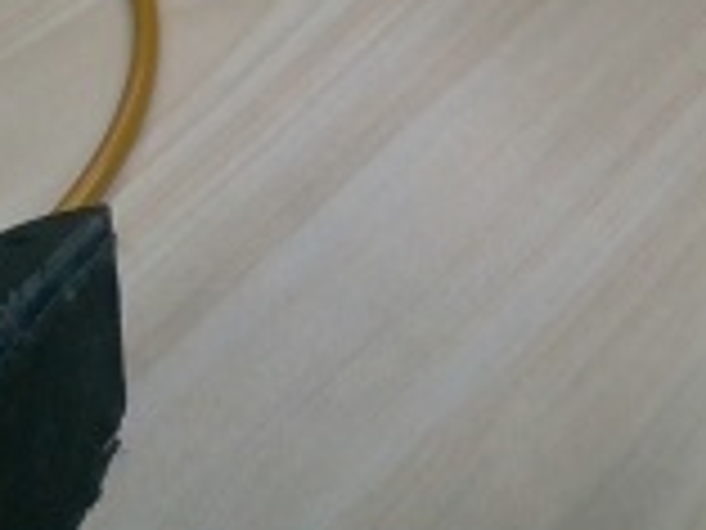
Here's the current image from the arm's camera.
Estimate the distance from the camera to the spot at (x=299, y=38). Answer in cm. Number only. 21.1
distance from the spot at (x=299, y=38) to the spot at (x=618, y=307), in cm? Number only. 9.1
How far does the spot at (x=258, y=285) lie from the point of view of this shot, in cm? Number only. 17.8
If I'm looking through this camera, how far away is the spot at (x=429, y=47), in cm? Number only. 20.8
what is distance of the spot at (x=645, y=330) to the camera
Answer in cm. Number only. 16.9
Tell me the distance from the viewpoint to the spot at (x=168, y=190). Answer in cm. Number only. 19.0
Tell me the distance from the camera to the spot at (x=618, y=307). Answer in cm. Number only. 17.2
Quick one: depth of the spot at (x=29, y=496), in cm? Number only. 7.8
